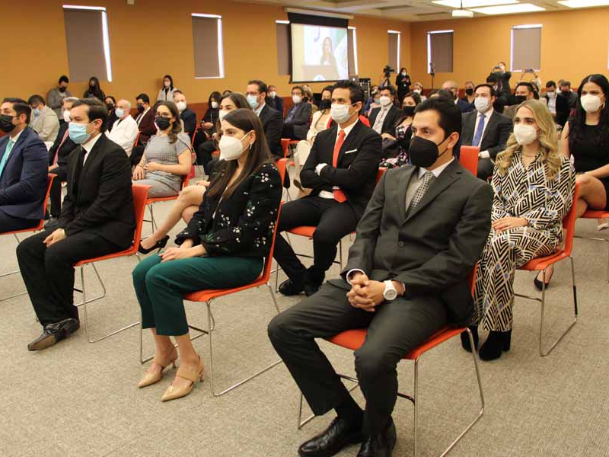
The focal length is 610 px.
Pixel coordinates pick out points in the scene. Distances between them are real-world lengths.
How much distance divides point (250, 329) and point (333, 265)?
1399 mm

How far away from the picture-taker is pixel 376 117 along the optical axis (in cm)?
694

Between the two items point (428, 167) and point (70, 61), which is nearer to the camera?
point (428, 167)

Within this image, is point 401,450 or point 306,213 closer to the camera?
point 401,450

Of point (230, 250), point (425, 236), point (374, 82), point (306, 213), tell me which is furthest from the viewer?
point (374, 82)

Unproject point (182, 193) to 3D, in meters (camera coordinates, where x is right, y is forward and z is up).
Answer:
(-0.88, 4.35, 0.25)

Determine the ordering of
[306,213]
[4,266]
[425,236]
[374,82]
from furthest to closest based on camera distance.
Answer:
[374,82]
[4,266]
[306,213]
[425,236]

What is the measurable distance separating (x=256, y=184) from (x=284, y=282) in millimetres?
1372

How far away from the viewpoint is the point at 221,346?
10.9 ft

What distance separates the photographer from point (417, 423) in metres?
2.34

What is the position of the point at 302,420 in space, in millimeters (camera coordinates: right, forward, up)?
(-8, 2527, -801)

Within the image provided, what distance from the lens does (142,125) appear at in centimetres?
816

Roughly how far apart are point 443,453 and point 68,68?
11.2 meters

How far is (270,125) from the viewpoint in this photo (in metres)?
5.93

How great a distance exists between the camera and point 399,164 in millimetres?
5260

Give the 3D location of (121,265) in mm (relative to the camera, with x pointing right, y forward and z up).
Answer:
(-1449, 4793, -292)

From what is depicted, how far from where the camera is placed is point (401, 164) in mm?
5221

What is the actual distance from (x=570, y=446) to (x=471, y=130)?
3.40m

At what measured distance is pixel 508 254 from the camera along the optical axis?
2.94 metres

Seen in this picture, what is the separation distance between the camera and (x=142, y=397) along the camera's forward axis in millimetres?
2787

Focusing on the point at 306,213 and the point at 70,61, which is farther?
the point at 70,61

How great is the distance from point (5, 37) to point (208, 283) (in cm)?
981

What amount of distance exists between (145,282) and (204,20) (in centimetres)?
1224
